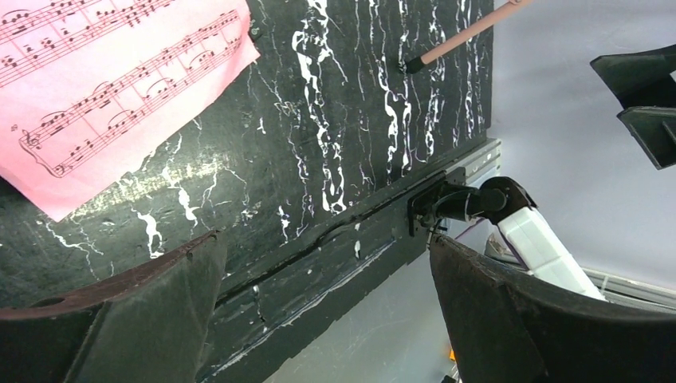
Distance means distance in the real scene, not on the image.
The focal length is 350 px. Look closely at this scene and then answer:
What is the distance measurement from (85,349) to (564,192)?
34.82 inches

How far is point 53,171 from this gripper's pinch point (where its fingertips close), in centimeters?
17.4

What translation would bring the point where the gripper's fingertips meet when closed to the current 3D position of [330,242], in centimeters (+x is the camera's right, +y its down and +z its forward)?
(0.1, 4.3, 29.6)

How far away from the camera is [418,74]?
1.720ft

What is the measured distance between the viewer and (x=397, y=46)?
475 millimetres

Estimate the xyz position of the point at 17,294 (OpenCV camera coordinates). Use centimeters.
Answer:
(-20.8, 6.5, 22.5)

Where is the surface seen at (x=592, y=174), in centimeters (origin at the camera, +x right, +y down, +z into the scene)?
(53.6, -4.2, 69.9)

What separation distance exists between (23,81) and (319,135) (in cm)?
26.1

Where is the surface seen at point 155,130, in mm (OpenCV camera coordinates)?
(-126, -46, 246)

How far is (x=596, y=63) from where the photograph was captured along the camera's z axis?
386mm

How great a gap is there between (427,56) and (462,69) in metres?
0.19

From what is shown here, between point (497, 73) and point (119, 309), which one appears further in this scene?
point (497, 73)

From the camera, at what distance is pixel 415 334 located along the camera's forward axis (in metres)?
0.66

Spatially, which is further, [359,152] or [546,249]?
[546,249]

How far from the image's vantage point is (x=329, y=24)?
1.251ft

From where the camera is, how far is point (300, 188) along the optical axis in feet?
1.28

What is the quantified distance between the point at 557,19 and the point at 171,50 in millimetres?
703

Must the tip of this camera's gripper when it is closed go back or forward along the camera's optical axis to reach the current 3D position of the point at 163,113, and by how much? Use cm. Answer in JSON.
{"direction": "forward", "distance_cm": 9.9}

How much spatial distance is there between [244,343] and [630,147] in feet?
2.46

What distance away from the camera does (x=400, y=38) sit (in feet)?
1.57

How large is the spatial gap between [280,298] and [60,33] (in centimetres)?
30.9

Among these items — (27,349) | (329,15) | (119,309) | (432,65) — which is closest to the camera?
(27,349)

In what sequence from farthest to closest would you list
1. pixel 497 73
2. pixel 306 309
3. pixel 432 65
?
1. pixel 497 73
2. pixel 432 65
3. pixel 306 309

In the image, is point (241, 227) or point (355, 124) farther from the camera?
point (355, 124)

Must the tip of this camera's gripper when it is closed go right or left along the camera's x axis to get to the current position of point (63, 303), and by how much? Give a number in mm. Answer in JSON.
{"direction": "left", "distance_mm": 54}

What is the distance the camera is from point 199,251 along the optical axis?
4.72 inches

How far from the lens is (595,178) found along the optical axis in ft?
2.29
